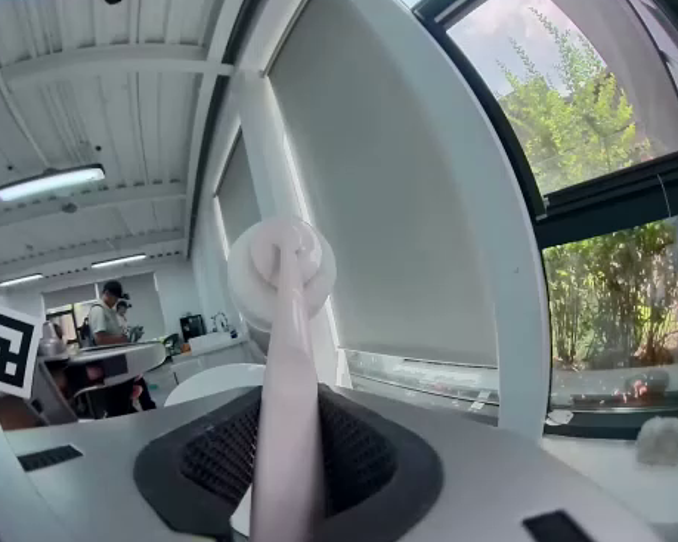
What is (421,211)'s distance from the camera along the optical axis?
2.457 ft

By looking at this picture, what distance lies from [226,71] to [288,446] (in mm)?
2239

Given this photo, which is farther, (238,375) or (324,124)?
(238,375)

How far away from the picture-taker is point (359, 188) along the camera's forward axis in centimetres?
93.8

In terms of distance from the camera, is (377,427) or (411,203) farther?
(411,203)

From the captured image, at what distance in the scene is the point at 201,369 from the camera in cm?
178.7

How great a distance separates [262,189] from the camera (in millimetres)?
1258

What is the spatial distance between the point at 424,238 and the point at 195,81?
7.540 ft

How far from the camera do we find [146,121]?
151.1cm

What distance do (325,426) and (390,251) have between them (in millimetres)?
824

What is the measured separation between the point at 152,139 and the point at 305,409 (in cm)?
311.8

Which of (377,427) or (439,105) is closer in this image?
(377,427)

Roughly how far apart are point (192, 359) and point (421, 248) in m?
2.179

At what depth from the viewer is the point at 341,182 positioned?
1.015 metres

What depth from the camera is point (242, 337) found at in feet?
6.425

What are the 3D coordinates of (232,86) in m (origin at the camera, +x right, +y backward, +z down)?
(-0.787, -1.361, -1.531)

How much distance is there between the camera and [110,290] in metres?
1.554

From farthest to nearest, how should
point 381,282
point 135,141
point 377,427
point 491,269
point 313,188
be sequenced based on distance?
point 135,141
point 313,188
point 381,282
point 491,269
point 377,427

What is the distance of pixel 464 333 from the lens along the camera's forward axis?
0.685m

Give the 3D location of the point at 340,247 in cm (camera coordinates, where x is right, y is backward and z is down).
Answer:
(0.9, -109.2, -11.5)

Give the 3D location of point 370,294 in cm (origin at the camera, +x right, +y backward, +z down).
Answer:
(13.7, -98.9, 10.3)

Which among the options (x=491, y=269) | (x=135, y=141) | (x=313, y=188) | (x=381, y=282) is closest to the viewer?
(x=491, y=269)
